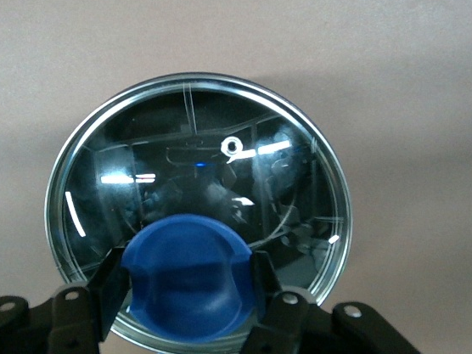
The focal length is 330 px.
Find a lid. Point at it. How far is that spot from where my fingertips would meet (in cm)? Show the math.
Where the fingertips would meet: at (190, 278), depth ≈ 16.4 cm
Lid: at (212, 146), depth ≈ 18.9 cm
Forward = object depth − fingertip depth = 18.9 − 16.4 = 2.5 cm
Right of the fingertips ≈ 1.1 cm
Down from the fingertips ≈ -6.7 cm
Straight-line distance = √(forward² + right² + down²) = √(2.5² + 1.1² + (-6.7)²) = 7.2 cm
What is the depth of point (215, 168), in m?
0.191
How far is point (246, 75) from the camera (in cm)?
24.6
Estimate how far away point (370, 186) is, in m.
0.262
